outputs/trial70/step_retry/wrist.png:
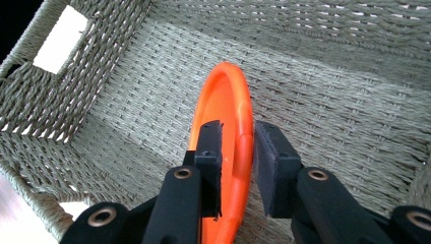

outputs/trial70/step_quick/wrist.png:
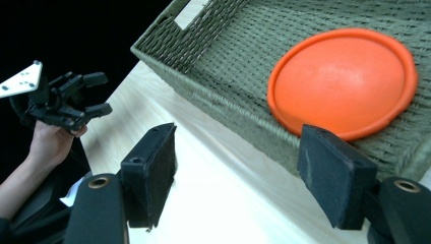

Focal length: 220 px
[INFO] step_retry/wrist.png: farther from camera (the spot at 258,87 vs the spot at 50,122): spot at 50,122
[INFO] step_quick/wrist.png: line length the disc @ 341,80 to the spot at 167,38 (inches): 11.2
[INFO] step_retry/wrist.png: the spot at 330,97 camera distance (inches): 8.3
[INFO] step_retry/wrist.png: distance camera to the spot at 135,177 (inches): 10.5
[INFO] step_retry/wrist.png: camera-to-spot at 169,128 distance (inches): 10.6
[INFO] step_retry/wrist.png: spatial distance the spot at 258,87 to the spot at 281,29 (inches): 2.9
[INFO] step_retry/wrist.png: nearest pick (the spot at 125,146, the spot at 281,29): spot at 281,29
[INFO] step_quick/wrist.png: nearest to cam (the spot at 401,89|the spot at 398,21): spot at 401,89
